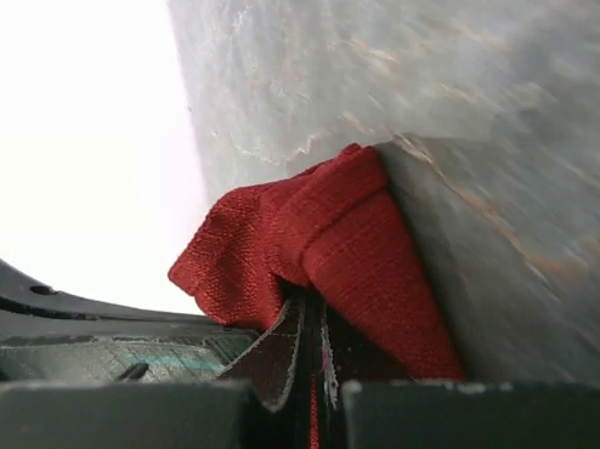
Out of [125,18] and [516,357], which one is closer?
[516,357]

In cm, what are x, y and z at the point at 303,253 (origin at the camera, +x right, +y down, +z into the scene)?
(0.1, 0.7, 11.4)

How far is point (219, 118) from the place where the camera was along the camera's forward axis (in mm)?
307

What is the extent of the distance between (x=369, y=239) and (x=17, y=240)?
0.535 metres

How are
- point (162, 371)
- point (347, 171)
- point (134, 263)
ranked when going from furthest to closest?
point (134, 263), point (162, 371), point (347, 171)

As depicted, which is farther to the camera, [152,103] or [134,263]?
[134,263]

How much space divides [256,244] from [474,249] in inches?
2.64

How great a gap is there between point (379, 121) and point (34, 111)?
474 millimetres

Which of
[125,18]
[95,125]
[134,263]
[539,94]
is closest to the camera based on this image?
[539,94]

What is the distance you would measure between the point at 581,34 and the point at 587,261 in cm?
2.9

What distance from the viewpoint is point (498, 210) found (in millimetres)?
75

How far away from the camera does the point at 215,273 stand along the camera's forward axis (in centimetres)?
13.7

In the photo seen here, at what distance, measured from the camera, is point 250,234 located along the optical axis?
0.136 metres

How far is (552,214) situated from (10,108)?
20.74 inches

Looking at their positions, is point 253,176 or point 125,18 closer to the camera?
point 253,176

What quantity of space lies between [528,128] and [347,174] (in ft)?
0.162

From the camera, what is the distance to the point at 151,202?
56.2 centimetres

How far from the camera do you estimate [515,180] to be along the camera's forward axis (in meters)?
0.070

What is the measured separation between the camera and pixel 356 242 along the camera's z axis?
106 millimetres

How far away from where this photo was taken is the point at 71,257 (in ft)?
1.840

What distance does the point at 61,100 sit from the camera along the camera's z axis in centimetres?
48.2

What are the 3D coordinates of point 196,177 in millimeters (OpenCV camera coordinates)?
(-119, -54, 552)

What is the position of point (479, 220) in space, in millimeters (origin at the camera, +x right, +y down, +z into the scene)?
(31, -1, 81)
